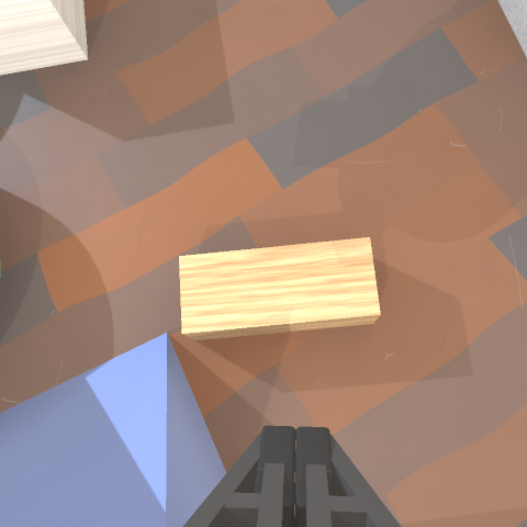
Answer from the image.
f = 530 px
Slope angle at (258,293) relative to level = 0°
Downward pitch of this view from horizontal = 74°
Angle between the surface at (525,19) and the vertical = 0°
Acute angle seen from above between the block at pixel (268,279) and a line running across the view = 5°
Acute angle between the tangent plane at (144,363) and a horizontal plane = 56°
